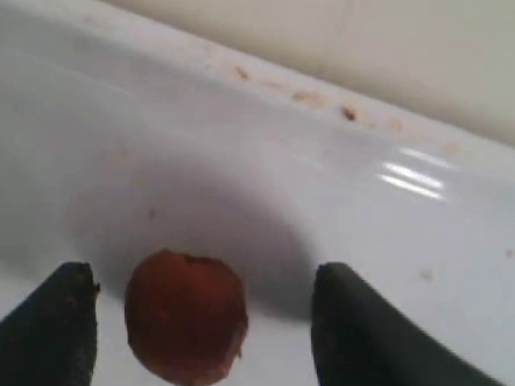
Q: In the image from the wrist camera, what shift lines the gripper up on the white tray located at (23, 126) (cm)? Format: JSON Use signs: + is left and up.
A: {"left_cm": 4.1, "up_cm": 3.3}
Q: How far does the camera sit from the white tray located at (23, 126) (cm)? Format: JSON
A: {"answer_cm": 12.9}
